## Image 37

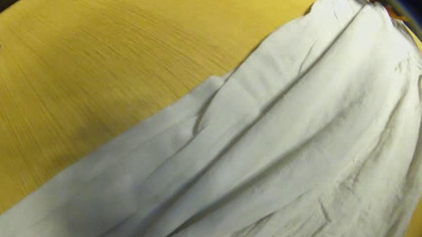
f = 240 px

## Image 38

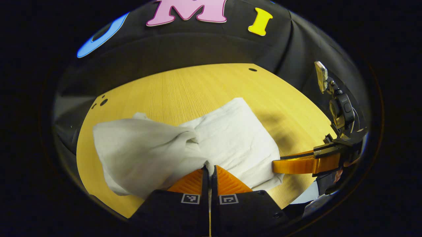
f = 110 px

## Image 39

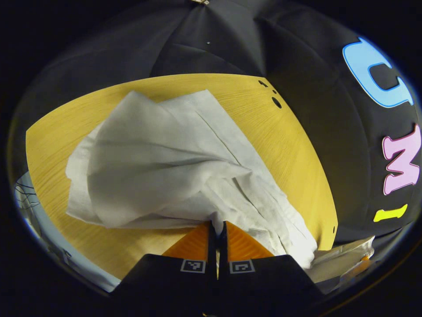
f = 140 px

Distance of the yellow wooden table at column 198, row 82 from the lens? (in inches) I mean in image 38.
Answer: The depth of the yellow wooden table at column 198, row 82 is 14.6 inches.
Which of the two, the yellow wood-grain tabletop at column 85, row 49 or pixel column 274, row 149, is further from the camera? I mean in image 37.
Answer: Out of the yellow wood-grain tabletop at column 85, row 49 and pixel column 274, row 149, the one further from the camera is the yellow wood-grain tabletop at column 85, row 49.
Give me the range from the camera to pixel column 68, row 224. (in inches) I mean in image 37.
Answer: The distance between the lens and pixel column 68, row 224 is 4.5 inches.
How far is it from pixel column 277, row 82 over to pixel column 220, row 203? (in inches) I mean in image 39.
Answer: A straight line from pixel column 277, row 82 to pixel column 220, row 203 would be 21.2 inches long.
